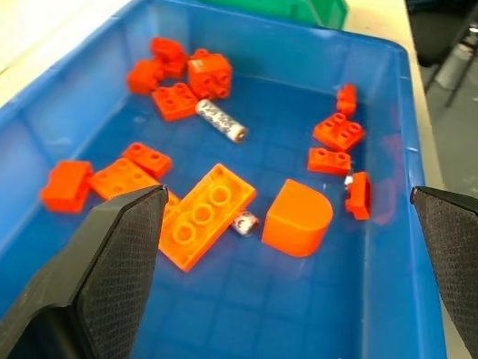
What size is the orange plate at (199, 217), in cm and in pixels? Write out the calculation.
Actual size ≈ 6.1 cm
Edge pixels: (166, 256), (237, 176)
Apparent size = sqrt((237 - 166)^2 + (256 - 176)^2) = 107 px
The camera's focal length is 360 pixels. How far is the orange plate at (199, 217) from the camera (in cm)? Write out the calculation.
Distance = focal length * actual size / apparent size = 360 * 6.1 / 107 = 20.5 cm
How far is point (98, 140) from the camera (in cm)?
26.5
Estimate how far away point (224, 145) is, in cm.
27.5
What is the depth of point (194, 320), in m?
0.186
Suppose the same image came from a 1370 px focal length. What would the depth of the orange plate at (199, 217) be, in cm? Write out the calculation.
Distance = focal length * actual size / apparent size = 1370 * 6.1 / 107 = 78.1 cm
